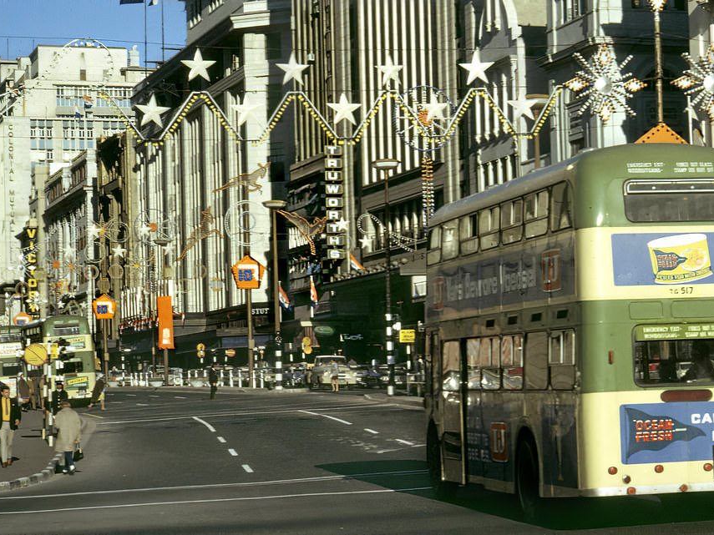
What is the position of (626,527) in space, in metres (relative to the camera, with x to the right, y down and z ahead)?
(3.14, 3.02, 15.83)

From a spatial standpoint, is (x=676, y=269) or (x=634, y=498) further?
(x=634, y=498)

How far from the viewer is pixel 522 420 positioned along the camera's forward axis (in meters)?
16.8

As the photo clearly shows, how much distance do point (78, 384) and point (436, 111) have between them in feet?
80.4

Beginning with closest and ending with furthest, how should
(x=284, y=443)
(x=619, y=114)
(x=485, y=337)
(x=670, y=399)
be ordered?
(x=670, y=399)
(x=485, y=337)
(x=284, y=443)
(x=619, y=114)

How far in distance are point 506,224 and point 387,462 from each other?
11598 millimetres

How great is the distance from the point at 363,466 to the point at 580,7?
38.7m

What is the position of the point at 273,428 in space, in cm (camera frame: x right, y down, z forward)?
(-246, 475, 4023)

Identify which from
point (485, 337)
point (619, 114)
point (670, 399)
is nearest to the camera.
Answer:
point (670, 399)

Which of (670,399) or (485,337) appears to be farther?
(485,337)

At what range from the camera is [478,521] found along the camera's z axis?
16761 mm

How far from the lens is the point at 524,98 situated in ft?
141

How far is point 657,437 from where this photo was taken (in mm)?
15008

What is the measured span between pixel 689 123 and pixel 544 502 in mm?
41830

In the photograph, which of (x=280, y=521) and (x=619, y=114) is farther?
(x=619, y=114)

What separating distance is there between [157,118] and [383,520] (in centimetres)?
1866

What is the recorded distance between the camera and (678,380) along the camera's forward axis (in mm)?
15184

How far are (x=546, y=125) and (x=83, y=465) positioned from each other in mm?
36520

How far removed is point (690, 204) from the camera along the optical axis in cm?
1537

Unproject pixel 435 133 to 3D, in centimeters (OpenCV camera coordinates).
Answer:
(436, -748, 7576)

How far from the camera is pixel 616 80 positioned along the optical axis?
5467 centimetres

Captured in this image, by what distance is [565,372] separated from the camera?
1541cm

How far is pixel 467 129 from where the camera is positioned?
76.2 m
